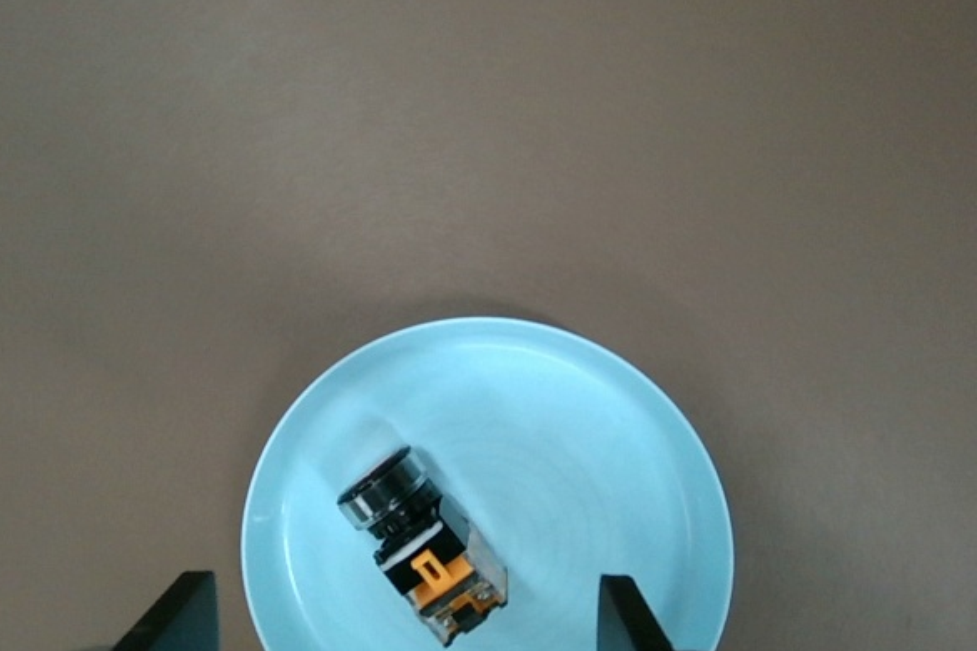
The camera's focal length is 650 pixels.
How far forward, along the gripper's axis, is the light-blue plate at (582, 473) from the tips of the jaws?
Approximately 3.6 inches.
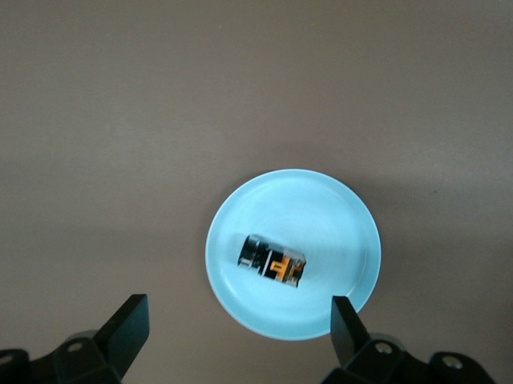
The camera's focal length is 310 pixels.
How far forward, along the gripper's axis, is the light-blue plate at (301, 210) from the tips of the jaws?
Approximately 7.1 inches.
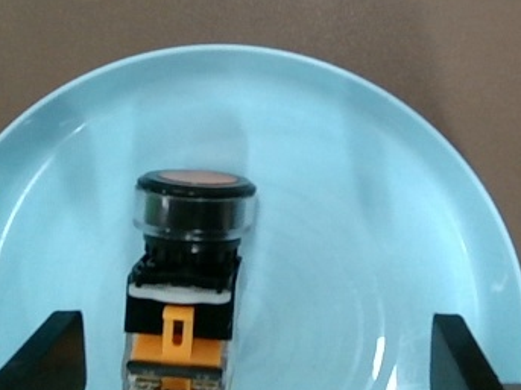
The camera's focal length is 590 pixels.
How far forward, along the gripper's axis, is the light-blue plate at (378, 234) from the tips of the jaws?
Approximately 1.1 inches.
